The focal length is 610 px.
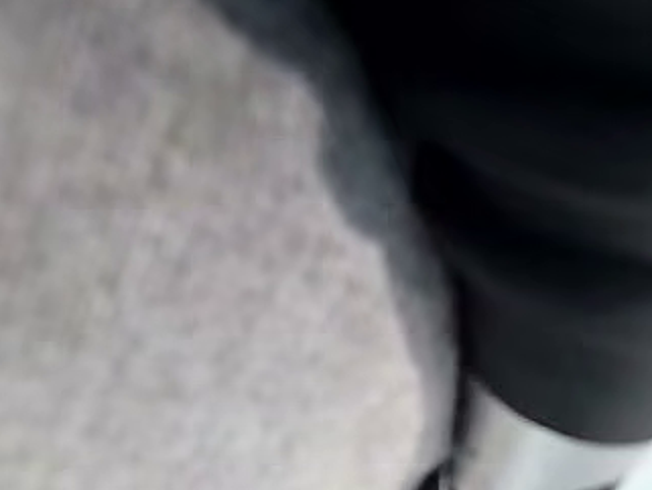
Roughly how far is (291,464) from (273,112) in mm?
38

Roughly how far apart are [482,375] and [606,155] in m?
0.031

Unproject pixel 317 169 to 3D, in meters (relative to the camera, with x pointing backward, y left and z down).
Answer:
(-0.063, 0.001, -0.007)

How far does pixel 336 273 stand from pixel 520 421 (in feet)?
0.089

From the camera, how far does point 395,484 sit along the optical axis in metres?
0.077

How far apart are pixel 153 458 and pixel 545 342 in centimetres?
4.1

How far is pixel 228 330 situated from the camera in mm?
62

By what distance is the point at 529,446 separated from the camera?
6.9 cm

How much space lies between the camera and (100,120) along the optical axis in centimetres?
5.4

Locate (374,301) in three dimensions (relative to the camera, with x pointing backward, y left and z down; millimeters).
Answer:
(-69, -6, 7)

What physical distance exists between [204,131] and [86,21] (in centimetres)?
1.2

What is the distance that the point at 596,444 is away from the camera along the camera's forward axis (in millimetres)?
66

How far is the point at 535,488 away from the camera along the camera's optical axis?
7.3 cm

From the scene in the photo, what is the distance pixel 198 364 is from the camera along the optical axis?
6.0 cm

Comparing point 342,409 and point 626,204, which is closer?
point 626,204

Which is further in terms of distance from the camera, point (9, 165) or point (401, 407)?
point (401, 407)

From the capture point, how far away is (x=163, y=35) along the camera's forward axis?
5.4 centimetres

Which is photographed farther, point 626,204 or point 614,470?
point 614,470

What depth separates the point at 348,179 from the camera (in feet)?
0.211

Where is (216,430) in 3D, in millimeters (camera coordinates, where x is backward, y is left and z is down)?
(-62, 11, 19)
